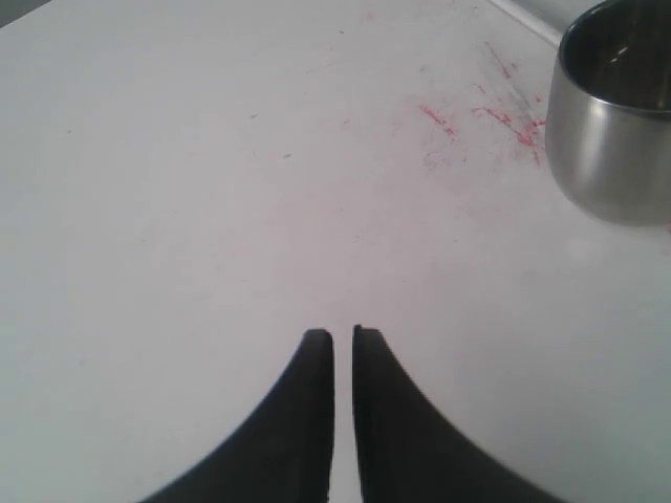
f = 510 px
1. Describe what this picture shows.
A whitish surface with red marks on it and a round metal container near the upper right, seen from above a pair of dark gripper fingers.
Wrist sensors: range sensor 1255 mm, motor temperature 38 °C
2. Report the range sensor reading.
The range sensor reads 1255 mm.
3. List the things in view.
Metal container, white surface, red marks, dark gripper fingers.
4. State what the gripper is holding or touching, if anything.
Nothing.
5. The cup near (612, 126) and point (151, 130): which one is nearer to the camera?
The cup near (612, 126)
